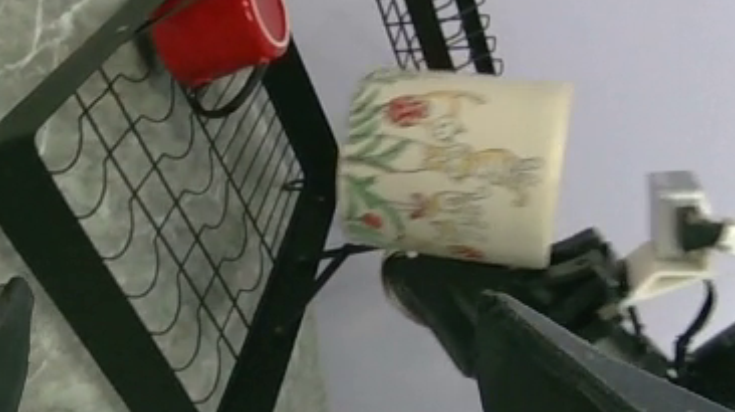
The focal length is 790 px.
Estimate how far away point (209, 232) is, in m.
0.648
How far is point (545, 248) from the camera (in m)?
0.397
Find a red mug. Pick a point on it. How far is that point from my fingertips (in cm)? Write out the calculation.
Where the fingertips would meet: pixel (251, 307), depth ~ 14.9 cm
Red mug: pixel (229, 29), depth ~ 59.5 cm
Forward = object depth - fingertip depth = 59.5 - 14.9 = 44.6 cm
Right of the fingertips ~ -3.4 cm
Down from the fingertips ~ -15.8 cm
Total distance = sqrt(forward**2 + right**2 + down**2) = sqrt(44.6**2 + (-3.4)**2 + (-15.8)**2) = 47.4 cm
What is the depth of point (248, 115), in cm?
76.0
